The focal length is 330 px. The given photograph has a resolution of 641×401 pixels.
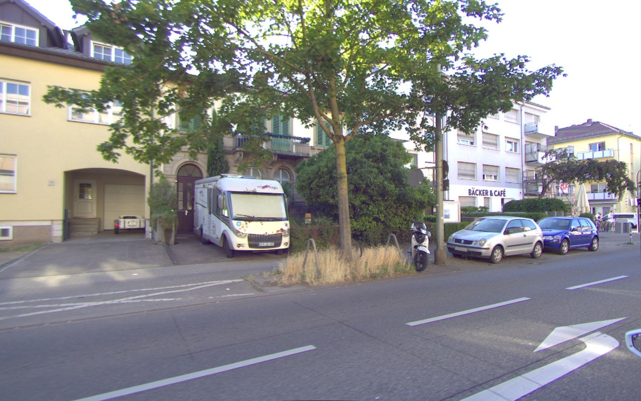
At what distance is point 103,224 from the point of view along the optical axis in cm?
1976

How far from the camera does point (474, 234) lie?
1086 cm

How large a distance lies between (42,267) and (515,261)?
13.6m

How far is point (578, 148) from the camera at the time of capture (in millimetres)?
48075

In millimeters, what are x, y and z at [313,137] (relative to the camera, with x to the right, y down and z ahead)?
(-560, -3963, 20657)

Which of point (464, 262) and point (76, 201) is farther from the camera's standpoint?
point (76, 201)

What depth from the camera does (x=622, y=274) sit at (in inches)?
308

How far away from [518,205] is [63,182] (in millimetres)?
29021

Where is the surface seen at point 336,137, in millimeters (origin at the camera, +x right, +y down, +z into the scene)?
(339, -1636, 8559)

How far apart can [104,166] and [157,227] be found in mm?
7052

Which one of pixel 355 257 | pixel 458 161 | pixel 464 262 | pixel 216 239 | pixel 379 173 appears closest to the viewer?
pixel 355 257

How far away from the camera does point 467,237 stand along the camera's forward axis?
429 inches

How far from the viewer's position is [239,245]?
34.9 feet

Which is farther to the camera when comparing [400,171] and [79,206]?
[79,206]

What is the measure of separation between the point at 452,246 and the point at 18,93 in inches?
713

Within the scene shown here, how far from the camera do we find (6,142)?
1326 centimetres

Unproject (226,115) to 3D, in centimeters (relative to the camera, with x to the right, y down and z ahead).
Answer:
(-204, -178, 695)

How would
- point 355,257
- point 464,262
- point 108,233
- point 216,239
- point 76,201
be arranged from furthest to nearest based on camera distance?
point 76,201
point 108,233
point 216,239
point 464,262
point 355,257

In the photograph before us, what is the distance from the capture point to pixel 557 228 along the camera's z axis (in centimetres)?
1320

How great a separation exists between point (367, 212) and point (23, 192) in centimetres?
1415

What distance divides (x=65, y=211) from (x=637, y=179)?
65.2 meters

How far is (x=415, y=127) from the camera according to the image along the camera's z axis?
10018 millimetres

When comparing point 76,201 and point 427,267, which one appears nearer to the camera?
point 427,267
